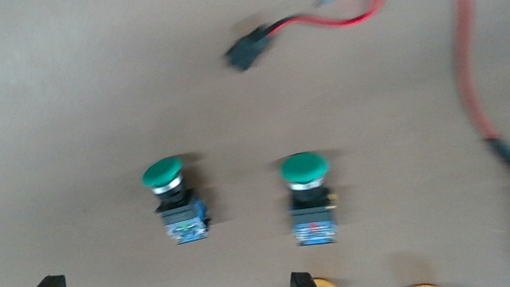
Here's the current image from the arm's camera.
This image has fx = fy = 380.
Operator: Which half of the frame is the worse place to drop a tool that must not touch the green button near (164, 171), right or left?
Robot: Left.
Operator: If you cut the photo in half but wanted to keep the green button near (164, 171), which half would you keep, right or left?
Robot: Left.
